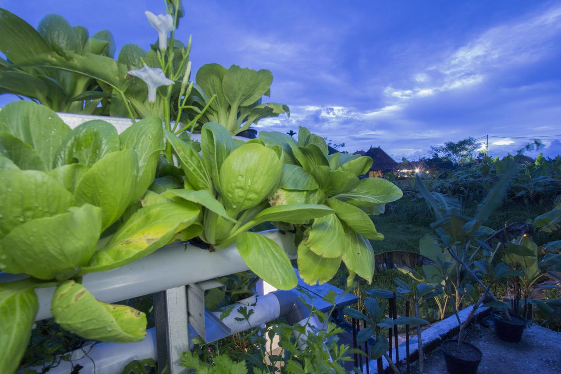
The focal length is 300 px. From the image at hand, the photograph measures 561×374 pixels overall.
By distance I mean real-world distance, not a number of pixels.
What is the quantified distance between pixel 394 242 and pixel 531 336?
187cm

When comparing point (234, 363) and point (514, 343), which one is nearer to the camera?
point (234, 363)

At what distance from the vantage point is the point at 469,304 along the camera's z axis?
1952 mm

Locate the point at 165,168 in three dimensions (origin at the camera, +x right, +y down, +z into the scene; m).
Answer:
(-0.11, -0.02, 0.29)

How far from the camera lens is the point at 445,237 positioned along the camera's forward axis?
1.16 m

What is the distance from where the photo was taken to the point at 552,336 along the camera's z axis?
1.61 m

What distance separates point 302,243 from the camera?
32cm

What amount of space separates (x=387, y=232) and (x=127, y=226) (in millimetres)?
4224

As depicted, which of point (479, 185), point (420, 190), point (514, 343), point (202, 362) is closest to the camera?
point (202, 362)

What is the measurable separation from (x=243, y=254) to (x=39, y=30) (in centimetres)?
33

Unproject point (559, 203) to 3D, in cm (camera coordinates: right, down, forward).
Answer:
(219, 13, 237)

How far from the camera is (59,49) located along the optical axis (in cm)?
33

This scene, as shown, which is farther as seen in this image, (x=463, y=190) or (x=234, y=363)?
(x=463, y=190)

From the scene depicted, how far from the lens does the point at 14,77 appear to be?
292 mm

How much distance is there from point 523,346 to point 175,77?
77.8 inches

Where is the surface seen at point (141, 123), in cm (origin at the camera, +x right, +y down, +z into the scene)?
(-12, -5, 25)

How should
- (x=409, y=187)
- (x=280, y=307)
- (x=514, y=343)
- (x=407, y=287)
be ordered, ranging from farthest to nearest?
1. (x=409, y=187)
2. (x=514, y=343)
3. (x=407, y=287)
4. (x=280, y=307)

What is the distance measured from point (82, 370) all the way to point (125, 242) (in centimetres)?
25

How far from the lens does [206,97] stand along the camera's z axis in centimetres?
42

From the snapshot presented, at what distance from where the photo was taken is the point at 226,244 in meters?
0.28

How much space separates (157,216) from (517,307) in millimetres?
2221

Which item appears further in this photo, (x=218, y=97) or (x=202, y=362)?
(x=218, y=97)

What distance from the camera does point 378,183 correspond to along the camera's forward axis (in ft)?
1.18
